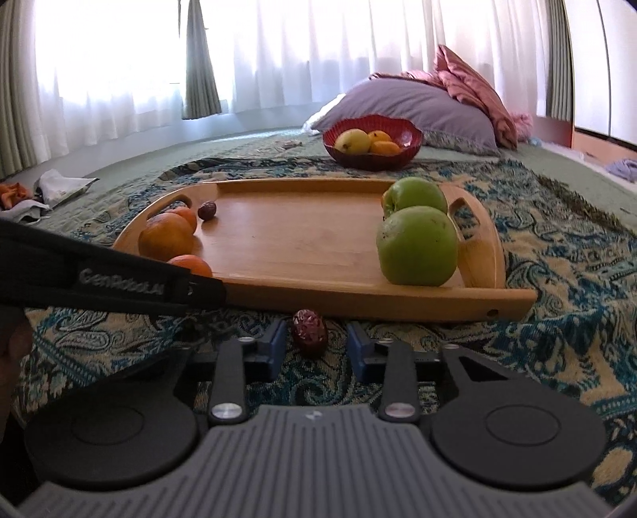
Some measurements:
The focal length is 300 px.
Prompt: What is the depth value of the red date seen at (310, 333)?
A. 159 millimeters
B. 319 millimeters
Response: A

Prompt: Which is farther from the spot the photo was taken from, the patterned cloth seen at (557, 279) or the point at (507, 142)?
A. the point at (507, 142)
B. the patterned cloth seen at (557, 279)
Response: A

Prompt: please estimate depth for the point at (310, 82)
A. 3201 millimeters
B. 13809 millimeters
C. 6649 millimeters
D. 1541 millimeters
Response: D

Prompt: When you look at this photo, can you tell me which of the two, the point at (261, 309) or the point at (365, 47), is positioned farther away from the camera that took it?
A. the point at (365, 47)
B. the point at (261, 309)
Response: A

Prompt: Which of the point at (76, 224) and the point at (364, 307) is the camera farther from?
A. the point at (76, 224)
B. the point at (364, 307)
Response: A

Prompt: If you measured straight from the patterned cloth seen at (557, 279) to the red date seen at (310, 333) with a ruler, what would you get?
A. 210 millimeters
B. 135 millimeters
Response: A

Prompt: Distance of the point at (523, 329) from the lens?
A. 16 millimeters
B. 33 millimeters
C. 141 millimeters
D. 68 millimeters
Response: C

